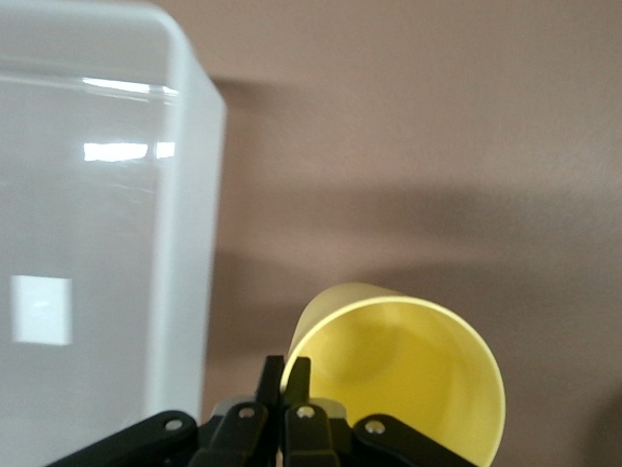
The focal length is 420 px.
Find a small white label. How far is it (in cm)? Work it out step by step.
Pixel: (42, 304)
Endpoints: (40, 277), (40, 343)
Size in the image = 343 - 277 = 66 px
Actual size ≈ 4.5 cm
Depth = focal length · actual size / size in the image = 420 · 4.5 / 66 = 28.6 cm
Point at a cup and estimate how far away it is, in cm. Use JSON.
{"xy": [389, 352], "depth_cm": 21.9}
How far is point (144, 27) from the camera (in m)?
0.162
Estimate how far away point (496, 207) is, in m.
0.259
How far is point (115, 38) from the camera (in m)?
0.179
